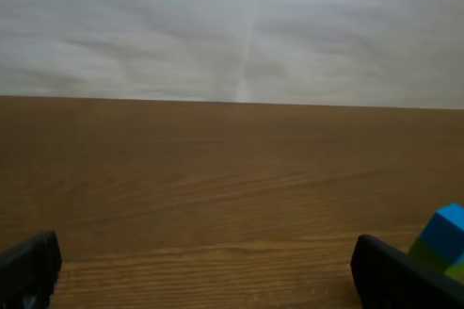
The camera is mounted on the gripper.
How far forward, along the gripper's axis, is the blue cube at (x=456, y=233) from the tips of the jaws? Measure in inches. 4.2 inches
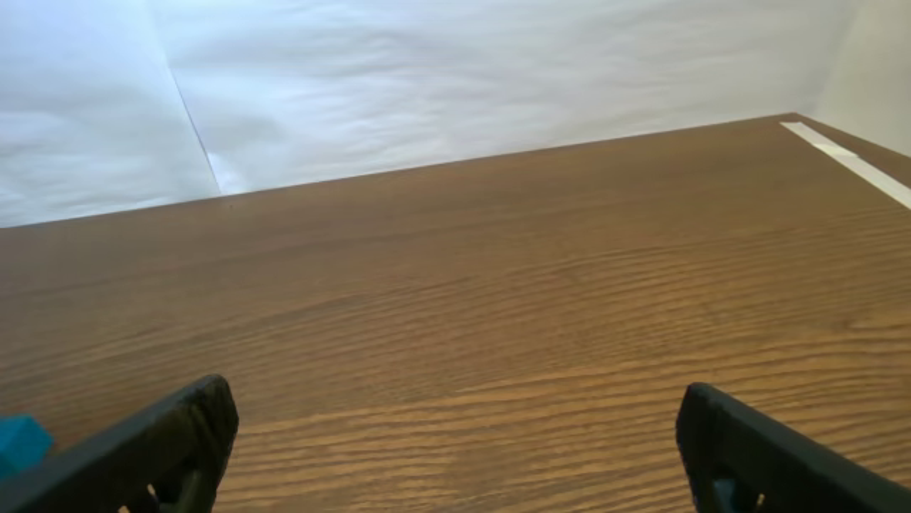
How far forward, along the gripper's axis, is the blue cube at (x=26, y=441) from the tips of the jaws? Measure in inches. 3.6 inches
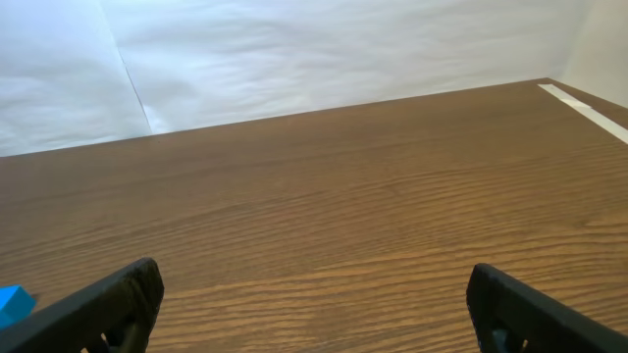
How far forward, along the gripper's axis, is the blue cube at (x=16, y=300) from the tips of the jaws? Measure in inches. 3.6 inches
